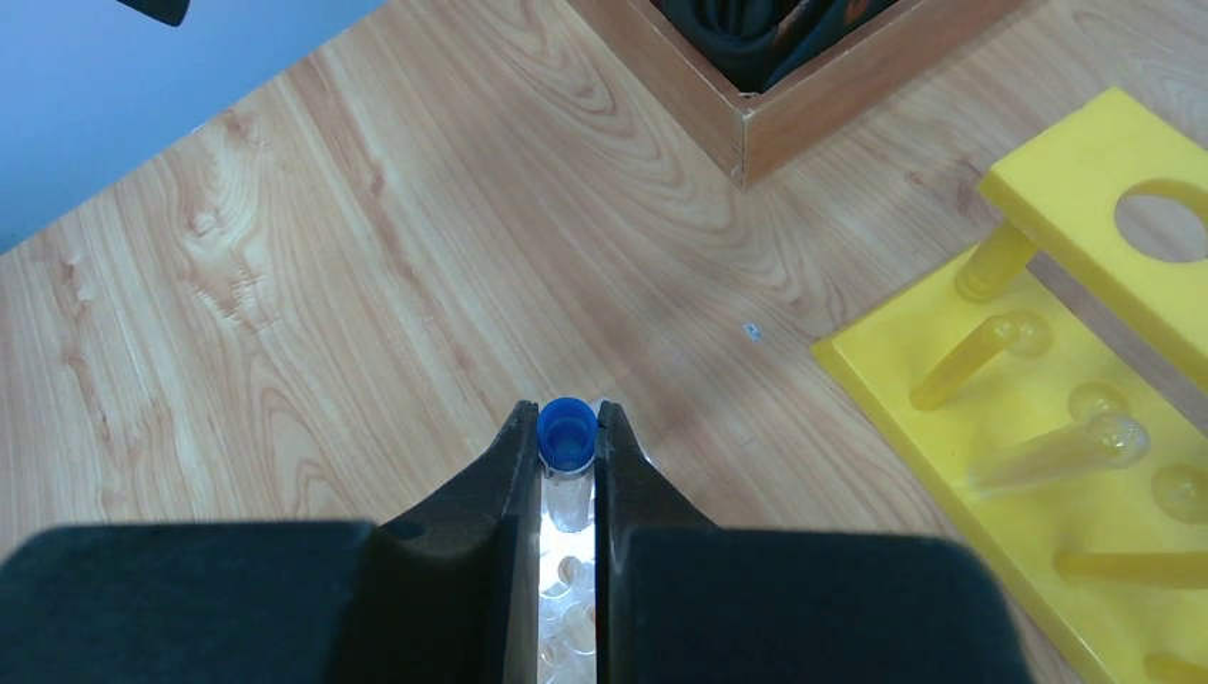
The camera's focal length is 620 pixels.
<question>Grasp planning: width of the blue cap (m)? Tell me briefly.</question>
<answer>The physical width of the blue cap comes out to 0.012 metres.</answer>
